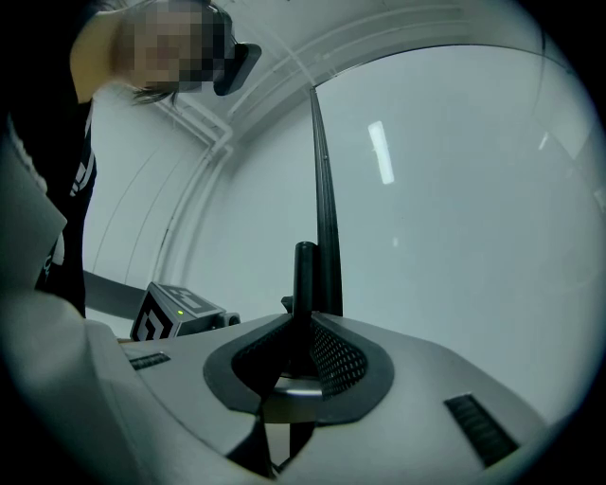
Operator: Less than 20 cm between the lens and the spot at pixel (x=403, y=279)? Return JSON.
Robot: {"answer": false}
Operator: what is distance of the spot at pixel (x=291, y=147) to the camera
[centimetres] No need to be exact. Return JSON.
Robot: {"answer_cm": 100}
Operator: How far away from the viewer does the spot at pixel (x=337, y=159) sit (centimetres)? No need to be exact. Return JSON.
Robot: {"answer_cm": 67}
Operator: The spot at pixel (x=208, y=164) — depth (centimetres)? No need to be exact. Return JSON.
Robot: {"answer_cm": 134}
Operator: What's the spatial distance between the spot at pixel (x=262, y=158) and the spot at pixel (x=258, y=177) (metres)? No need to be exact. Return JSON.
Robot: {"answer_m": 0.29}
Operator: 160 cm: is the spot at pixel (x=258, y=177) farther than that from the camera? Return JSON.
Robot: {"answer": false}
